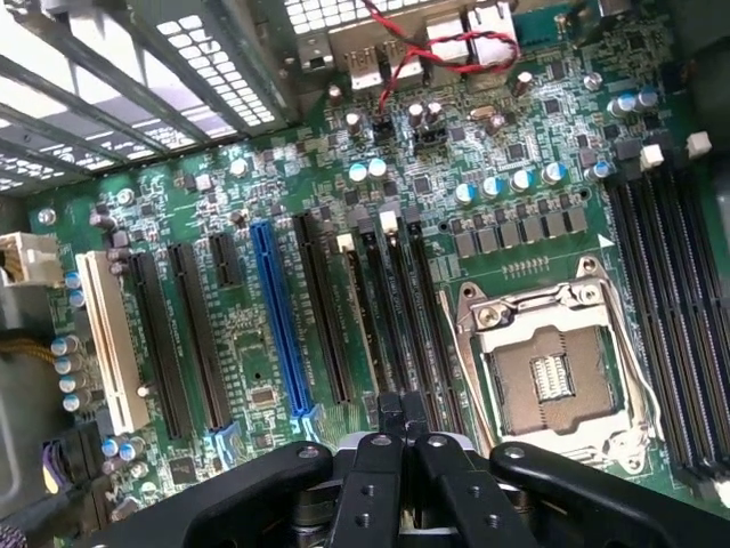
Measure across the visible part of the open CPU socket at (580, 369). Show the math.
Actual size ≈ 7.1 cm
Endpoints: (485, 398), (633, 353)
Size in the image = √((633 − 485)² + (398 − 353)²) = 155 px
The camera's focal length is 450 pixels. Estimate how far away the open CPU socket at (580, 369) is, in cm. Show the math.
Depth = focal length × actual size ÷ size in the image = 450 × 7.1 ÷ 155 = 20.6 cm
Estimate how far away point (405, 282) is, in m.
0.20
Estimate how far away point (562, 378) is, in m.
0.21
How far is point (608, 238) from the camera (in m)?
0.20
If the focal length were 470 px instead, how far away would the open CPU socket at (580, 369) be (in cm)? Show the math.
Depth = focal length × actual size ÷ size in the image = 470 × 7.1 ÷ 155 = 21.5 cm
